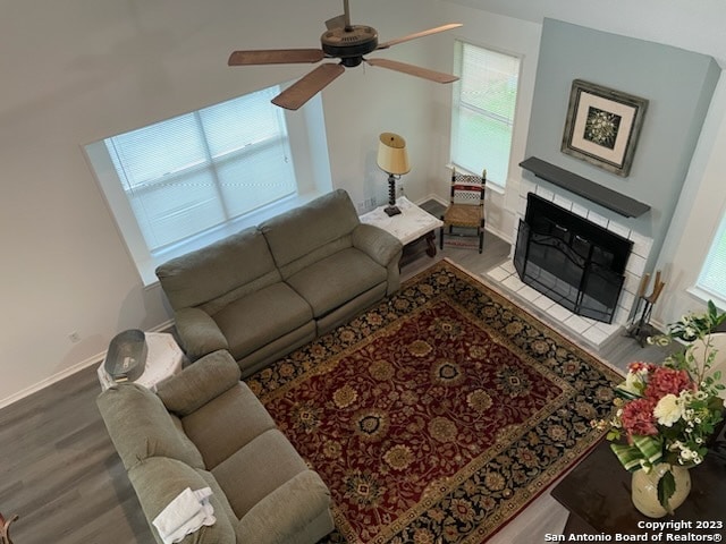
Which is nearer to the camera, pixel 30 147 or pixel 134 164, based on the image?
pixel 30 147

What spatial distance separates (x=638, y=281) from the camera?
4.86 m

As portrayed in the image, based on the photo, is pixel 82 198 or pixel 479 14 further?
pixel 479 14

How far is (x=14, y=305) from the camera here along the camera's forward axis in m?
4.58

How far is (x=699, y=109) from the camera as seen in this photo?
393cm

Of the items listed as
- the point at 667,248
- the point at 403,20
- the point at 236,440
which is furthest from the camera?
the point at 403,20

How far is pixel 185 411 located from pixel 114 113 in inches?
94.7

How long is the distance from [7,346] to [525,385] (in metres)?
4.45

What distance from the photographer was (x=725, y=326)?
3.21 metres

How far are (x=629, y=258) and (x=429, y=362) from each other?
1982 millimetres

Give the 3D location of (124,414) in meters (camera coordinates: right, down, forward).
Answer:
(-1.51, 0.90, 3.47)

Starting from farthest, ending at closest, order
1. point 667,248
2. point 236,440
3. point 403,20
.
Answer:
point 403,20 → point 667,248 → point 236,440

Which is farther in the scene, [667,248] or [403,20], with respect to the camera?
[403,20]

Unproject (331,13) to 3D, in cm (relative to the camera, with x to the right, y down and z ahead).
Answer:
(-29, -242, 512)

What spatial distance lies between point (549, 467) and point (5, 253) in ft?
14.8

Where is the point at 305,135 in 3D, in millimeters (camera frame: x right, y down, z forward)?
(-627, -1495, 6008)

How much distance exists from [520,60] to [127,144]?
147 inches

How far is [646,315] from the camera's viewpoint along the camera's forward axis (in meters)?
5.02

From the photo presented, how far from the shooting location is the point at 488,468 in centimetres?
412

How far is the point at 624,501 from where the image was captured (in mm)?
2512

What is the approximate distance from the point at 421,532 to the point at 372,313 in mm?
2204

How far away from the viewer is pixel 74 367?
5.19 m

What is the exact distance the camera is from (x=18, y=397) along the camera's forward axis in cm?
500
